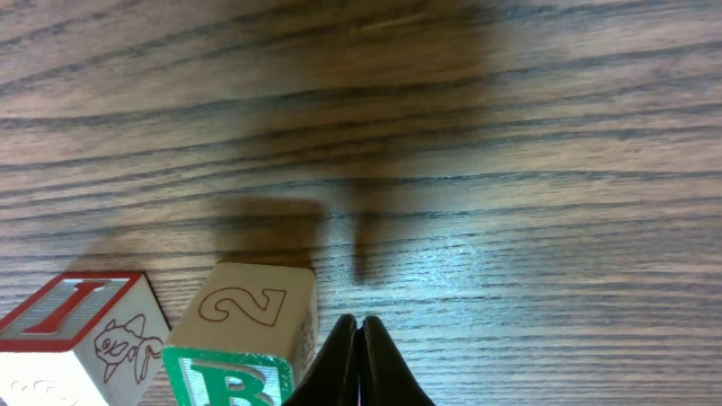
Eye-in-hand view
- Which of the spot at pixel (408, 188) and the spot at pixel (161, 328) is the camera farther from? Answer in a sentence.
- Between the spot at pixel (408, 188) and the spot at pixel (161, 328), the object deeper in the scene is the spot at pixel (161, 328).
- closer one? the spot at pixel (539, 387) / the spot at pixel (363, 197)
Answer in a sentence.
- Between the spot at pixel (539, 387) and the spot at pixel (363, 197), the one closer to the camera is the spot at pixel (363, 197).
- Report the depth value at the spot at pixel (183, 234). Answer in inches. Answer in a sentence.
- Relative to the camera, the spot at pixel (183, 234) sits at a depth of 4.0 inches.
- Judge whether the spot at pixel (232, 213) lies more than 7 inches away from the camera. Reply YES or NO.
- NO
